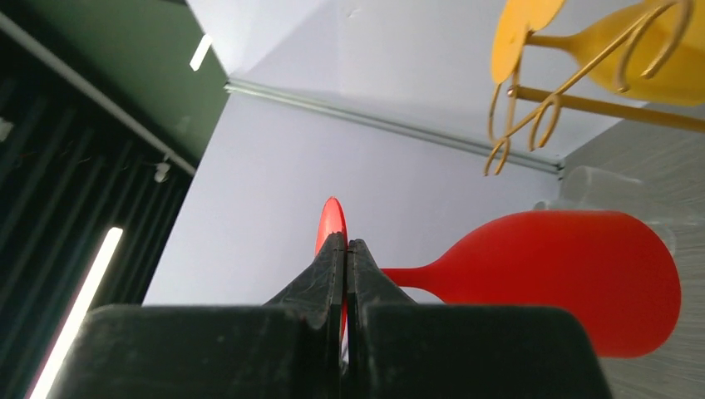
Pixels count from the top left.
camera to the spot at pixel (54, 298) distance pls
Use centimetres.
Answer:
Around 198 centimetres.
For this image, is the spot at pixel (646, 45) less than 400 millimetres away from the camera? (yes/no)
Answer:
Yes.
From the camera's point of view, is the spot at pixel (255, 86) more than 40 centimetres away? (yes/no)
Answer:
Yes.
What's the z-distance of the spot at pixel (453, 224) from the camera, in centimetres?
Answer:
Around 94 centimetres.
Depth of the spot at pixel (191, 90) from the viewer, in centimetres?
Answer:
Around 186 centimetres.
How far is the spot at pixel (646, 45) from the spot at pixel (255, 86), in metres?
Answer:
Around 0.93 metres.
